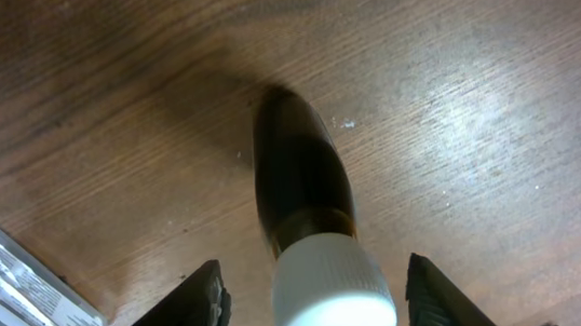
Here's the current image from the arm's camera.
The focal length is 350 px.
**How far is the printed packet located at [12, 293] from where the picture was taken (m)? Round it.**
It's 0.17 metres away.

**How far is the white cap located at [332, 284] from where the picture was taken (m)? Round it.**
It's 0.08 metres away.

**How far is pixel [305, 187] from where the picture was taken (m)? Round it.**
It's 0.11 metres away.

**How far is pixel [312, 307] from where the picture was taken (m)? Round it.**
It's 0.08 metres away.

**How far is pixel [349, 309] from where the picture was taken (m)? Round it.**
It's 0.08 metres away.

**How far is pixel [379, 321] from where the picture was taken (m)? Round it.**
It's 0.08 metres away.

